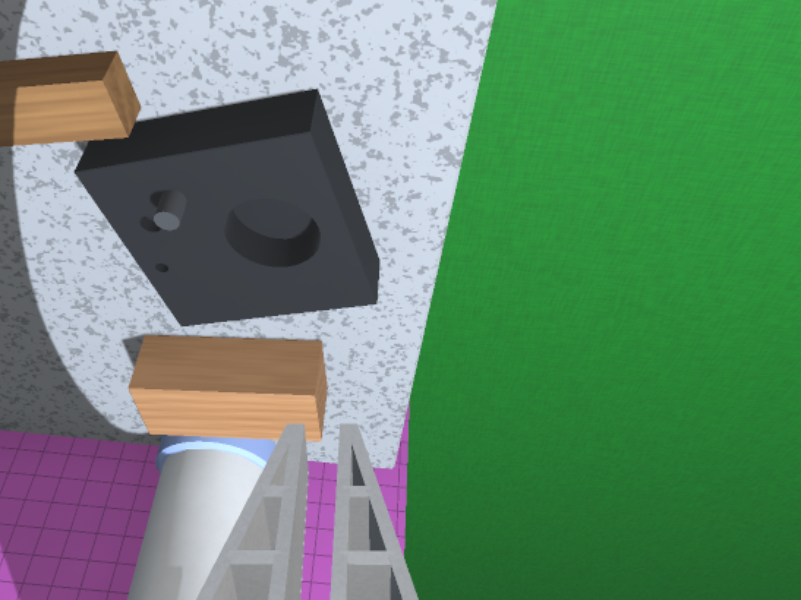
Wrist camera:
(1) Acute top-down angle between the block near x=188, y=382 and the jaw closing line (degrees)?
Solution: 1
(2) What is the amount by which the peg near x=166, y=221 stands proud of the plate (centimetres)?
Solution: 1.4
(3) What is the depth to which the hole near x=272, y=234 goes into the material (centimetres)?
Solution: 2.0
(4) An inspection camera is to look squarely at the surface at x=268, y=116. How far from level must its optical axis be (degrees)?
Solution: 0
